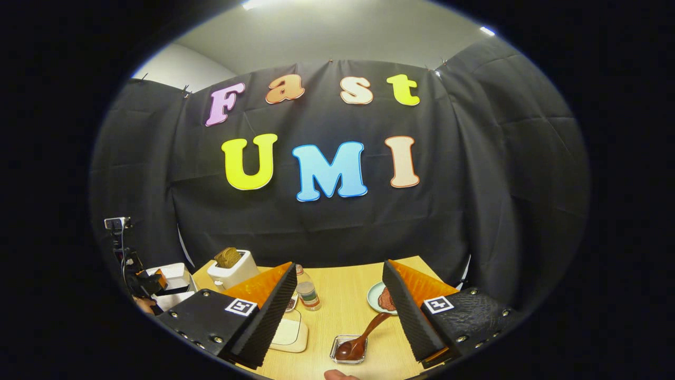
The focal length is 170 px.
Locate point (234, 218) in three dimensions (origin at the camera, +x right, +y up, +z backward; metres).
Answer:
(-0.535, -0.151, -0.745)

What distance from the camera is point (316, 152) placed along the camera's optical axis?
766 millimetres

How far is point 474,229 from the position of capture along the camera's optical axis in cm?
67.2

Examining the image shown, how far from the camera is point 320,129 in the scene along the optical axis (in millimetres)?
769

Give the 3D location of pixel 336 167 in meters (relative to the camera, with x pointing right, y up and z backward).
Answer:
(-0.009, 0.130, -0.772)

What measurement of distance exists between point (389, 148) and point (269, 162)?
1.933 feet

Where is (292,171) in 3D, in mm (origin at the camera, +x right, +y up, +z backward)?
(-216, 112, -764)

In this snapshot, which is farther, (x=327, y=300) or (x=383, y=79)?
(x=383, y=79)

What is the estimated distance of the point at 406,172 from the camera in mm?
786

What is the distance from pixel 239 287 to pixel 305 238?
0.718m

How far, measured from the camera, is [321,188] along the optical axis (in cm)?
77.2

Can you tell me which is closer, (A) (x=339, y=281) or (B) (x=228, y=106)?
(A) (x=339, y=281)

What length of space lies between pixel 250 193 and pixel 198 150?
443 mm

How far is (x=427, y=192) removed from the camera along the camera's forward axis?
2.576ft

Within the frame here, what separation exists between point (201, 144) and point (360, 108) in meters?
0.902

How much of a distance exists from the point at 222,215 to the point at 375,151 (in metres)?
0.871

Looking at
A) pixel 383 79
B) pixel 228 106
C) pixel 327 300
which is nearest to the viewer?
pixel 327 300

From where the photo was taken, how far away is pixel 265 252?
765 mm

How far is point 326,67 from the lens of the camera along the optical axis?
767 mm

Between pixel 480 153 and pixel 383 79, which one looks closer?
pixel 480 153

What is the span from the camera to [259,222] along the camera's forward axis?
2.486 ft

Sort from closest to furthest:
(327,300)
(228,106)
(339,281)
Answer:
(327,300), (339,281), (228,106)

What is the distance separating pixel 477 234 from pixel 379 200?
0.599m
